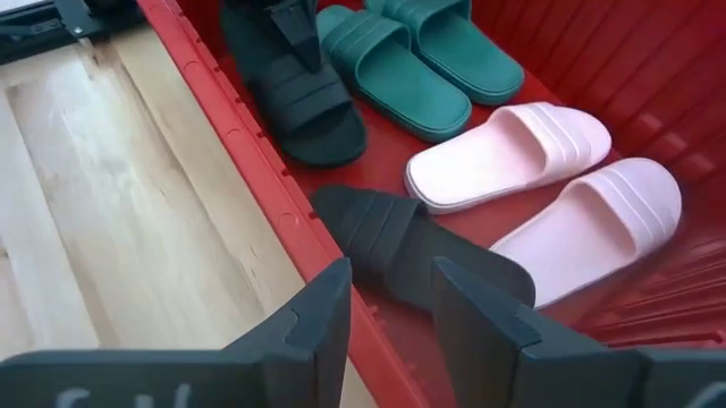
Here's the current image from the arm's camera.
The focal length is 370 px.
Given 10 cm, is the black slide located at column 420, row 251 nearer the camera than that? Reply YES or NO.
NO
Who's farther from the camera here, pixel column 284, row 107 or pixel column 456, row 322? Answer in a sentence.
Pixel column 284, row 107 is deeper.
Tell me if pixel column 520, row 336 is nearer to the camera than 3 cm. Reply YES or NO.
NO
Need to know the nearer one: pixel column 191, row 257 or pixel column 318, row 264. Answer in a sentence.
Pixel column 318, row 264 is in front.
